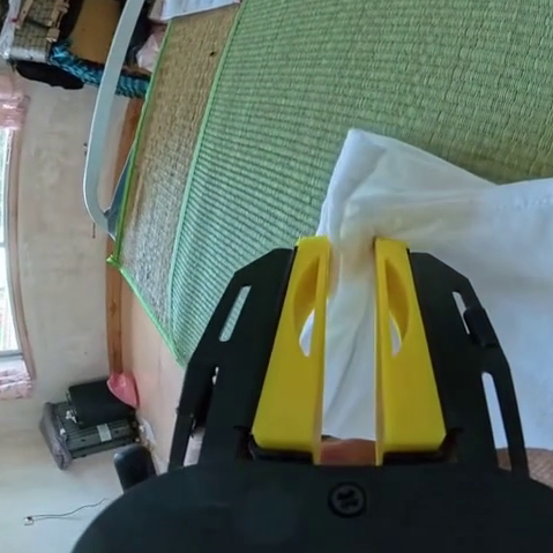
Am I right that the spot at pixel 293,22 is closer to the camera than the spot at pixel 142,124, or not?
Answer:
Yes.
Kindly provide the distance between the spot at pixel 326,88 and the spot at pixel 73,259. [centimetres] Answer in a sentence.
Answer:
I'd say 359.7 cm.
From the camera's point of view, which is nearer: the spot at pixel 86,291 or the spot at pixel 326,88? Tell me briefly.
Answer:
The spot at pixel 326,88, by the look of it.
